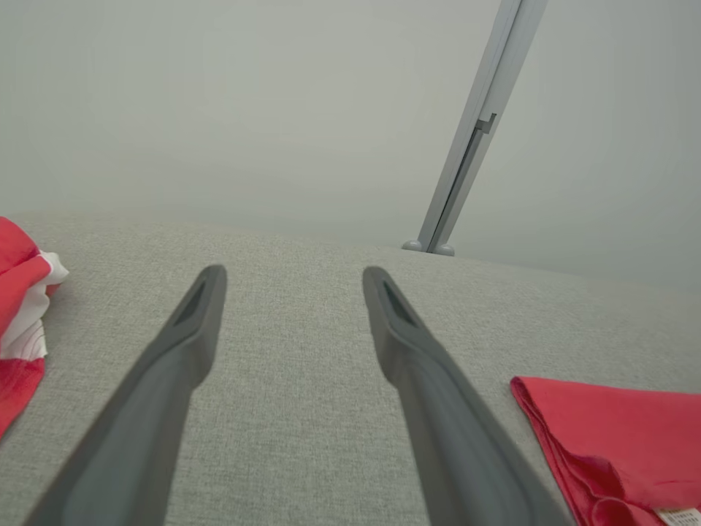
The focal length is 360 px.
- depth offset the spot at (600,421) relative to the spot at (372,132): -39.2 centimeters.
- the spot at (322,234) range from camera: 72.2 centimeters.
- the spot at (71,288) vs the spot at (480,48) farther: The spot at (480,48).
